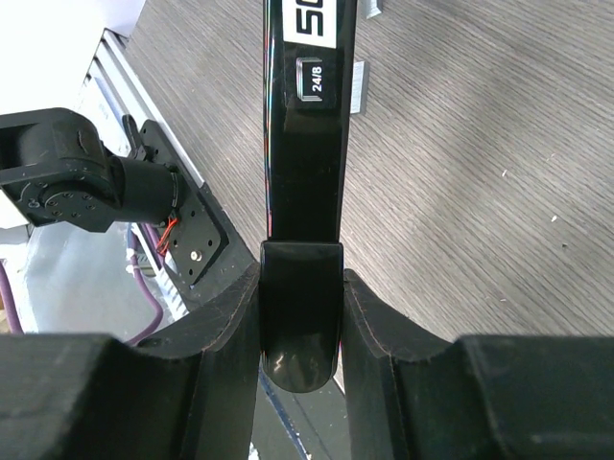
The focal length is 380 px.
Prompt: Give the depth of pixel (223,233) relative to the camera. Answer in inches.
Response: 13.5 inches

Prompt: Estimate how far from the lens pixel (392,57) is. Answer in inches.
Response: 9.9 inches

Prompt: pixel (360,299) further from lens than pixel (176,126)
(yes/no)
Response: no

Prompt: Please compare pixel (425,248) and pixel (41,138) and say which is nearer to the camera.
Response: pixel (425,248)

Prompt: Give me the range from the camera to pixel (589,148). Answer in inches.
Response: 7.2 inches

